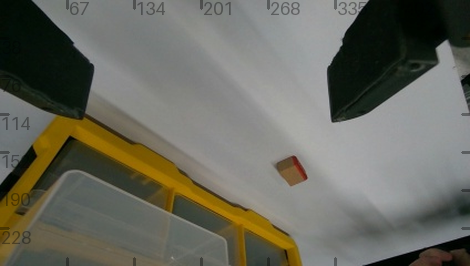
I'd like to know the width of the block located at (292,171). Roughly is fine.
1 inch.
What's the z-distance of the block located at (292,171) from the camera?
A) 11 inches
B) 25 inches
A)
